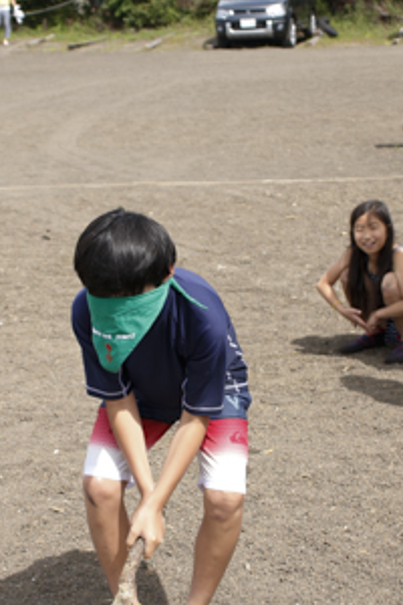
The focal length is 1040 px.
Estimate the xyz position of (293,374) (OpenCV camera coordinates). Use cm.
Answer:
(54, 42, 613)

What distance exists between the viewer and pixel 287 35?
94.0 feet

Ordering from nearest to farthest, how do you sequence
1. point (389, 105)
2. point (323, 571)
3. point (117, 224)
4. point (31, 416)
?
point (117, 224) < point (323, 571) < point (31, 416) < point (389, 105)

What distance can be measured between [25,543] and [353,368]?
8.68 feet

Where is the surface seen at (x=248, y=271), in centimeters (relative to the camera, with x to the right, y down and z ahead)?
(36, -24, 810)

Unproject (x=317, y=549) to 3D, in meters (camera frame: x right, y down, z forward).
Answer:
(0.46, 0.99, 4.15)

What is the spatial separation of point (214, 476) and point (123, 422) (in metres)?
0.35

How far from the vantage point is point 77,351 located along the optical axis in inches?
256

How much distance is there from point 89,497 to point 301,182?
319 inches

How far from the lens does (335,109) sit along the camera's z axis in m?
16.8

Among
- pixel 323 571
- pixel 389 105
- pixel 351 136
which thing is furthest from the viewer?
pixel 389 105

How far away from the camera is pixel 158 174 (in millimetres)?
11863

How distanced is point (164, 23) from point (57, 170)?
936 inches

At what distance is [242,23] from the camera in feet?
92.6

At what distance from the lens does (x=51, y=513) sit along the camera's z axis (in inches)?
176

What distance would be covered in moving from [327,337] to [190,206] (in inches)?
146

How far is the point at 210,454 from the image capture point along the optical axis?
3.38 m

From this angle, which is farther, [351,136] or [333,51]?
[333,51]

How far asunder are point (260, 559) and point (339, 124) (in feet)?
39.2

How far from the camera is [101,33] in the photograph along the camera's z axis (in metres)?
35.3

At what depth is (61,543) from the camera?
13.9ft

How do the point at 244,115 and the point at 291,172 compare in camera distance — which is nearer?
the point at 291,172
